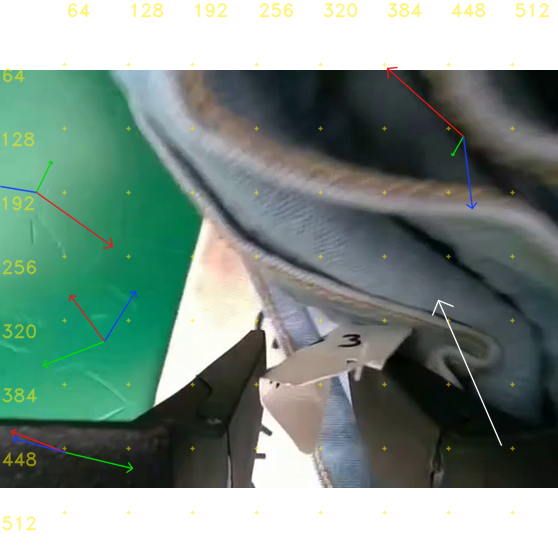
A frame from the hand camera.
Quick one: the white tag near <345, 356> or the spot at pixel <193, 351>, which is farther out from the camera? The spot at pixel <193, 351> is farther.
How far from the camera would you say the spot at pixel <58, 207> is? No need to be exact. Close to 105 mm.
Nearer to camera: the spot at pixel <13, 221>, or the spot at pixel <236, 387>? The nearer one is the spot at pixel <236, 387>.
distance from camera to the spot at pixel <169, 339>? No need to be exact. About 120 mm.
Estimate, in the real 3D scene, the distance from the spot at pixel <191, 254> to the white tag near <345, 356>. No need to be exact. Straight line: 58 mm.
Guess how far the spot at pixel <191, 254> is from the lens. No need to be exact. I'd estimate 118 mm.
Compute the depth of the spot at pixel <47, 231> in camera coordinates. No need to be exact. I'd estimate 104 mm.
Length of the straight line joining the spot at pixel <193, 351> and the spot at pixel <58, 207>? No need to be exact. ~58 mm
